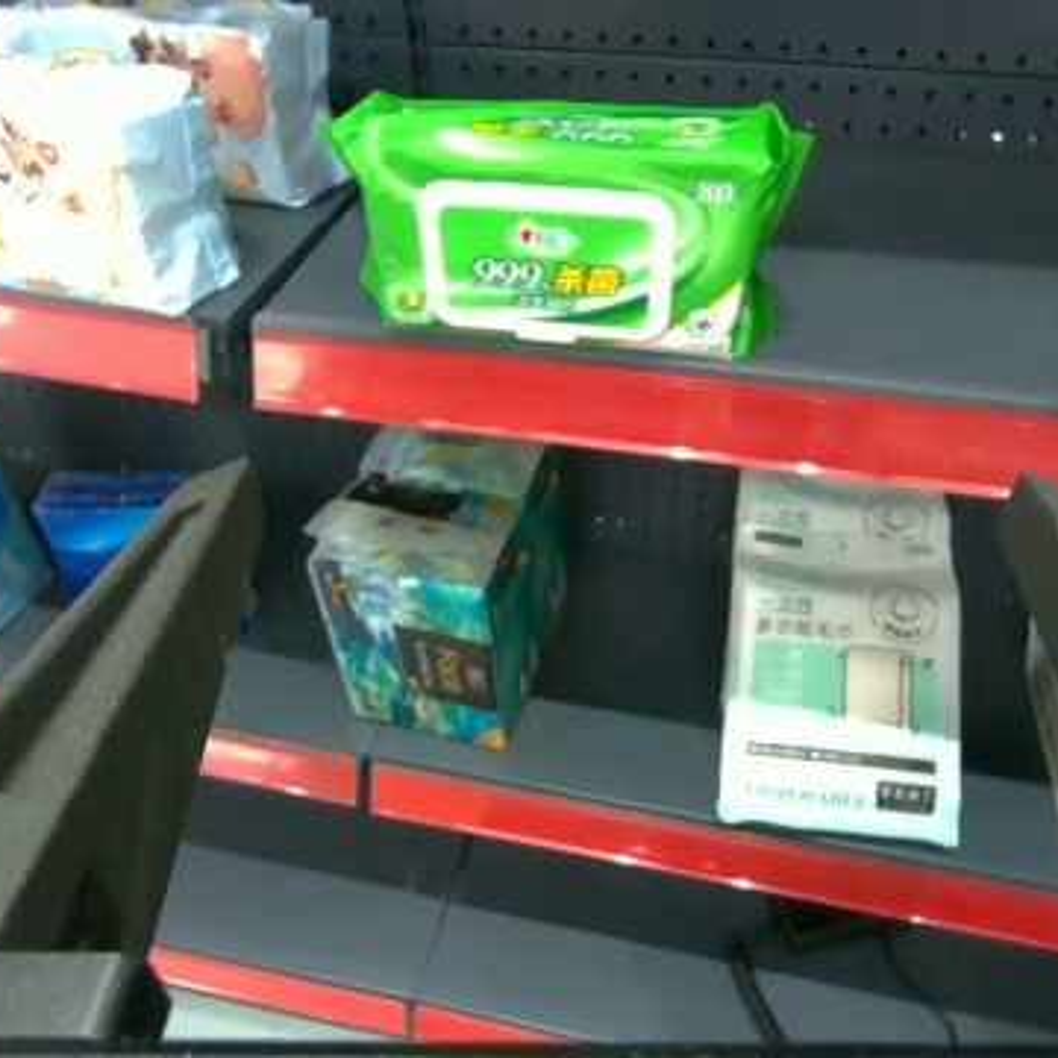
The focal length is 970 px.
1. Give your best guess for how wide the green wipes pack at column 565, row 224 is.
~4.1 inches.
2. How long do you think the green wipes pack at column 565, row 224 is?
~7.1 inches.
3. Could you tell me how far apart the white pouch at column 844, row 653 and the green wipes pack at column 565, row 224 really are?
~16.4 inches.
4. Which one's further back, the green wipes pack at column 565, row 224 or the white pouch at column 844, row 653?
The white pouch.
